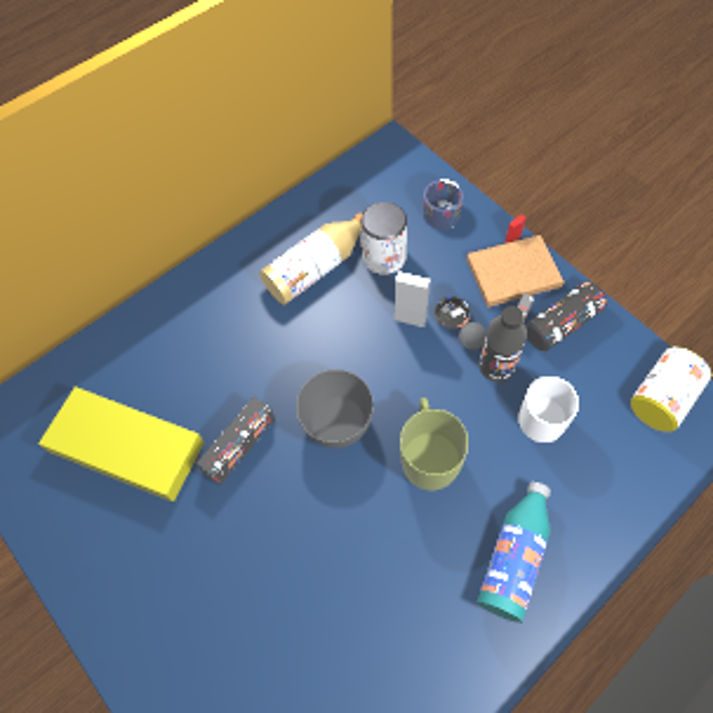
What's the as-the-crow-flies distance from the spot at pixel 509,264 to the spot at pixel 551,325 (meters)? 0.146
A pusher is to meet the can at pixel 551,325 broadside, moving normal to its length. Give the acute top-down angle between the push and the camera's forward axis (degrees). 36
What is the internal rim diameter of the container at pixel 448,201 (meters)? 0.059
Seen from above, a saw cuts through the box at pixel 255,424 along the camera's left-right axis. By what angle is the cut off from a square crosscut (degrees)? 41
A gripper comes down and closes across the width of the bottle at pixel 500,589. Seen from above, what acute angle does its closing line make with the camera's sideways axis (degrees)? 29
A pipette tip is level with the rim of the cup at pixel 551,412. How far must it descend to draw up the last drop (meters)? 0.070
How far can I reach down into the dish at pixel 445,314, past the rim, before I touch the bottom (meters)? 0.012
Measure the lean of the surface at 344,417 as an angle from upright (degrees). 90
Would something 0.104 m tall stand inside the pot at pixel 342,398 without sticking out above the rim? No.
